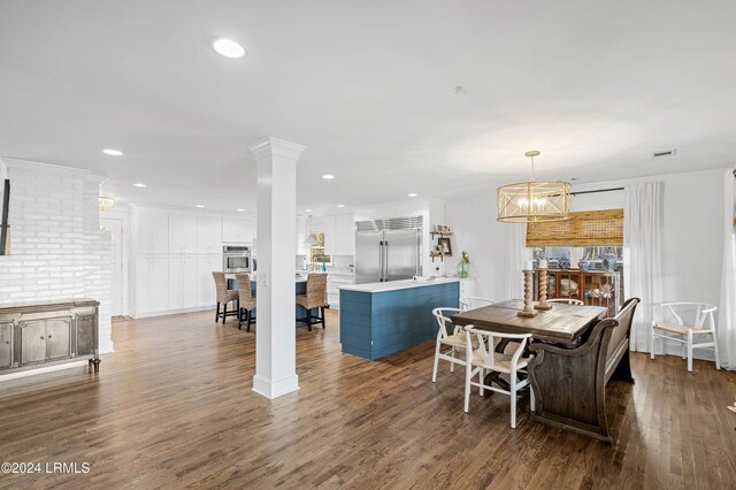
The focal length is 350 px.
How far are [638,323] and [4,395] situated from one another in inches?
291

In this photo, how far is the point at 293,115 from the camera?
106 inches

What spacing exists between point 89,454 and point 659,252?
20.8 ft

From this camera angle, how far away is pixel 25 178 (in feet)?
13.2

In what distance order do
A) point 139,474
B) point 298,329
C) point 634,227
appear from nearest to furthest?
1. point 139,474
2. point 634,227
3. point 298,329

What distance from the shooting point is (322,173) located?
457cm

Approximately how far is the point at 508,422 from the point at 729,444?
1469 millimetres

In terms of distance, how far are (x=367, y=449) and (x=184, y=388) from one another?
2151mm

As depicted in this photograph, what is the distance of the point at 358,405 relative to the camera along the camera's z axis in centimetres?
316

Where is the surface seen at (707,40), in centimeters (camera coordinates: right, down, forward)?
(166, -100, 174)

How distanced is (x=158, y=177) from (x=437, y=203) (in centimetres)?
459

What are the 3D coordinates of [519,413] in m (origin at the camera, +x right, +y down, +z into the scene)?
(1.30, 1.44, 3.04)

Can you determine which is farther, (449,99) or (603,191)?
(603,191)

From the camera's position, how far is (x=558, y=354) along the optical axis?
281cm

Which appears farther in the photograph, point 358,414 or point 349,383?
point 349,383

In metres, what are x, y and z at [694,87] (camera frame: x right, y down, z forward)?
(2.05, -0.99, 2.23)

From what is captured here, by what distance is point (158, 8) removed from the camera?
1504 millimetres

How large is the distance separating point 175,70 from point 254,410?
103 inches

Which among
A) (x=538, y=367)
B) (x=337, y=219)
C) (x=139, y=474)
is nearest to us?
(x=139, y=474)

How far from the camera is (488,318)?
3354 mm

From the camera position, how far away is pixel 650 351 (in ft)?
15.4

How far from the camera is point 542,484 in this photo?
2.10 metres

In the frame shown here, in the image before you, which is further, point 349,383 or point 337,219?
point 337,219
